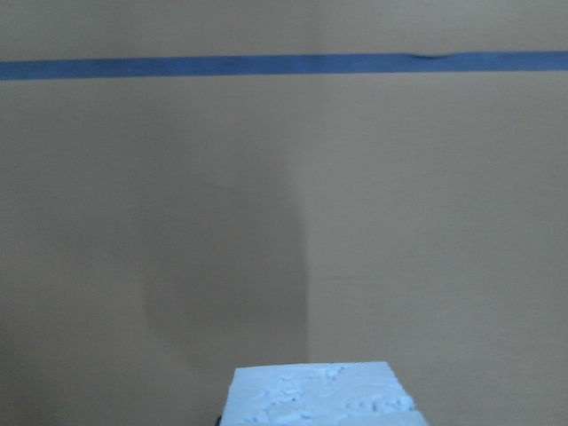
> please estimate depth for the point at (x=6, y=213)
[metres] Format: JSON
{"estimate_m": 0.23}
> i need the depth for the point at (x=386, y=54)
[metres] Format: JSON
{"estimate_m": 0.22}
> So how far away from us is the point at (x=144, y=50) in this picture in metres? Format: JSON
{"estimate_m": 0.22}
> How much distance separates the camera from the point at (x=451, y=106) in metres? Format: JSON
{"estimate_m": 0.22}
